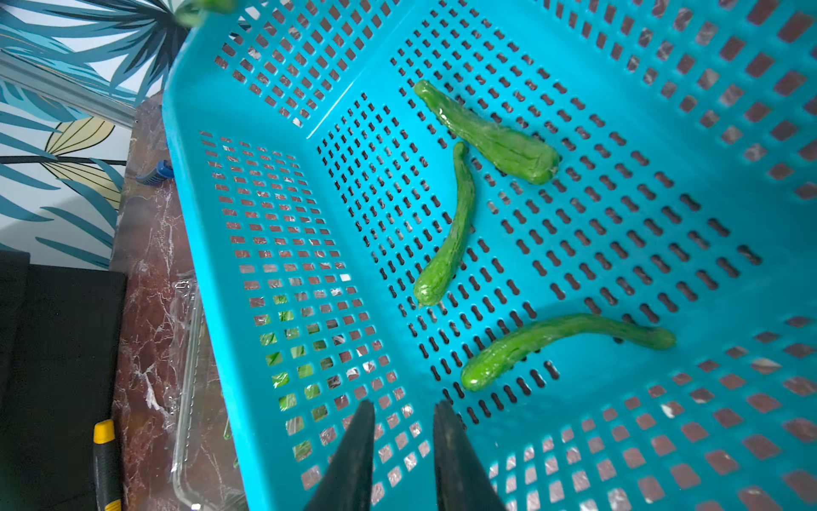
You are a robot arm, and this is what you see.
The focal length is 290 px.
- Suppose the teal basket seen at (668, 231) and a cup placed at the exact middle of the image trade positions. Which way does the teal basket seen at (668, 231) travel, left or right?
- Left.
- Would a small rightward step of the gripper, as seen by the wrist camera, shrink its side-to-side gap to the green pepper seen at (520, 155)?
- Yes.
